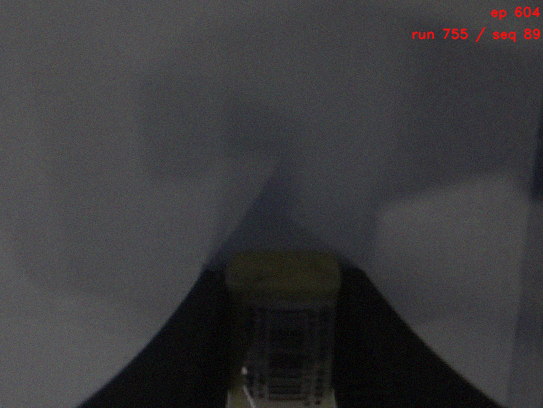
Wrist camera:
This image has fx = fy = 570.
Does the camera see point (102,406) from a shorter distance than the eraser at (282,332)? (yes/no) yes
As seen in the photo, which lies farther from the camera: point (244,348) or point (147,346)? point (244,348)
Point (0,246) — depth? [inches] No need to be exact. 5
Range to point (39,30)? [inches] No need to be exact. 4
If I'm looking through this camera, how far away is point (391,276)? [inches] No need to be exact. 5
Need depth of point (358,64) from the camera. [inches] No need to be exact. 4
